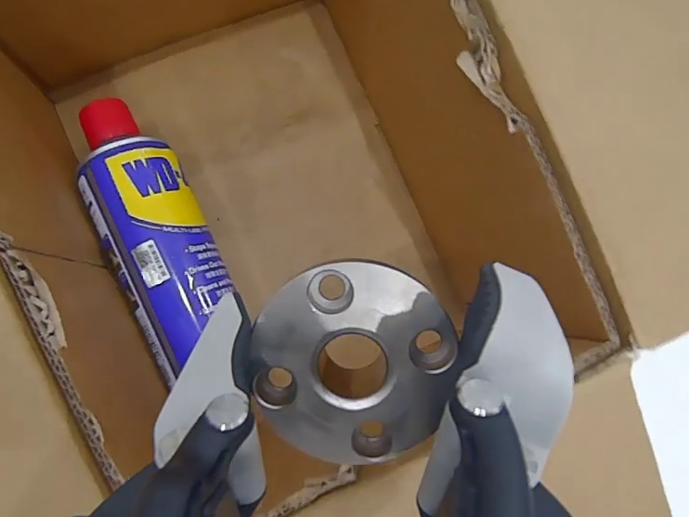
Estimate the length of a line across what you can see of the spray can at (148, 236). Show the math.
Actual size ~ 6.3 cm
Edges: (106, 255), (202, 213)
Size in pixels = sqrt((202 - 106)**2 + (255 - 213)**2) = 105 px
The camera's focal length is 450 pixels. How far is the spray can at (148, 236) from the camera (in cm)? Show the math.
Distance = focal length * actual size / size in pixels = 450 * 6.3 / 105 = 27.0 cm
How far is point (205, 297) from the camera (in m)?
0.270
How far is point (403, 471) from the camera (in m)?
0.192
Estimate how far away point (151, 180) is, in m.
0.265
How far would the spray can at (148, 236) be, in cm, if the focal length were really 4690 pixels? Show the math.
Distance = focal length * actual size / size in pixels = 4690 * 6.3 / 105 = 281.4 cm
